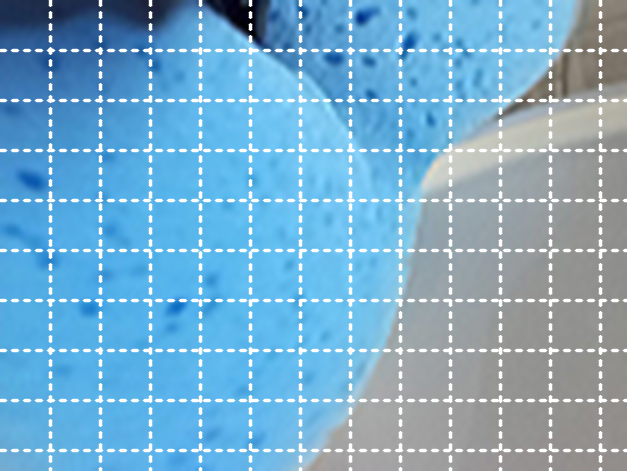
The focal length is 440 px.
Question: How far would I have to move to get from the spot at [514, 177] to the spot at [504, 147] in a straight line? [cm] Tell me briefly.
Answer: I get 1.4 centimeters.

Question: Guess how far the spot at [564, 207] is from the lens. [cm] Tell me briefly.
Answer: That's 18.7 centimeters.

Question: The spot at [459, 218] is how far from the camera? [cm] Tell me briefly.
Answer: 20.2 centimeters or so.

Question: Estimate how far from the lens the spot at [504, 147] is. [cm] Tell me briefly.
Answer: I'd estimate 19.9 centimeters.

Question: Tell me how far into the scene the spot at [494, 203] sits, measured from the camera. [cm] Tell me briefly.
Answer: It's roughly 19.9 centimeters from the lens.

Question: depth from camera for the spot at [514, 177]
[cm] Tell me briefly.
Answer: Around 19.9 centimeters.

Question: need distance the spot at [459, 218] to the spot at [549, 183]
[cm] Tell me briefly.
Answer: I'd say 3.9 centimeters.

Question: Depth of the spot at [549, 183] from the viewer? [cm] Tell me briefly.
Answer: Approximately 19.3 centimeters.

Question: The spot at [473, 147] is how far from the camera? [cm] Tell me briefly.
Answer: Estimated at 20.1 centimeters.

